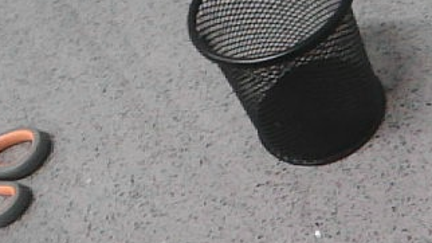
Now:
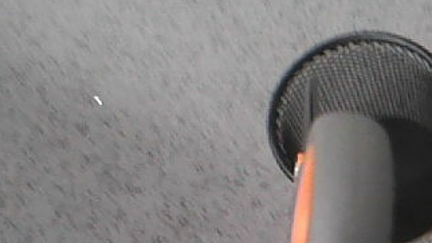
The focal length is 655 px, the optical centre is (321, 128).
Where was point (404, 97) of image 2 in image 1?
[316, 15]
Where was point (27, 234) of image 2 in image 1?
out of view
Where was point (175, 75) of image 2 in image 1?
[109, 84]
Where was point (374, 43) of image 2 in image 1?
out of view
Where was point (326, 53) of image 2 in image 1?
out of view
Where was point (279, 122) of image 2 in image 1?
[199, 28]
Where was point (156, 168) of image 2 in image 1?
[99, 160]
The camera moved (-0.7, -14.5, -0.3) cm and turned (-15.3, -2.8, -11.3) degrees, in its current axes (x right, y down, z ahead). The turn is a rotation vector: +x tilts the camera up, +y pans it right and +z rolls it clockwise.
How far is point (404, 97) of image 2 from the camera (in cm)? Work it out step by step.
In image 1: (316, 15)
Lens distortion: small
Without the rotation = (316, 15) rotated by (15.3, 2.8, 11.3) degrees = (392, -173)
Disparity in y = -173 - 97 = -270 px
Pixels from centre = -173 - 128 = -301 px
Depth = (focal length · move down - pixels from centre · move ahead) / disparity = (655 · (-14.5) - (-301) · (-0.3)) / (-270) = (-9497.5 - 90.3) / (-270) = -9587.8 / (-270) = 35.5 cm
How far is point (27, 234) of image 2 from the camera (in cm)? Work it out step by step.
In image 1: out of view, so can't triangulate
Depth by eye ≈ 42.4 cm
